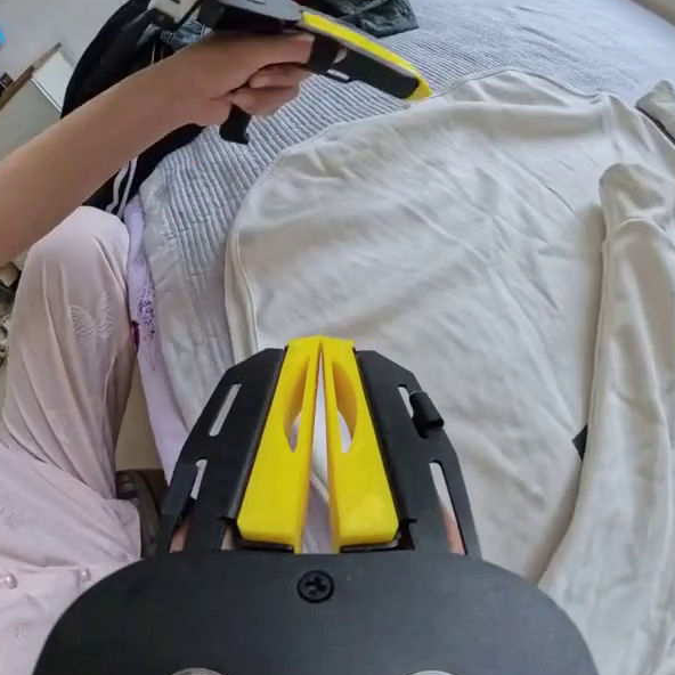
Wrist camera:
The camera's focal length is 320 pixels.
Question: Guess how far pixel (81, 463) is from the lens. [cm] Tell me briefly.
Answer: Estimated at 27.9 cm.

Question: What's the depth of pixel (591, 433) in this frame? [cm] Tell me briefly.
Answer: Approximately 15.0 cm.

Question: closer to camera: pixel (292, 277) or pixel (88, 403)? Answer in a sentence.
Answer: Pixel (292, 277) sits closer.

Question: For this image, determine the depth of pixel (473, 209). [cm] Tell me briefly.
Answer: Around 21.2 cm.

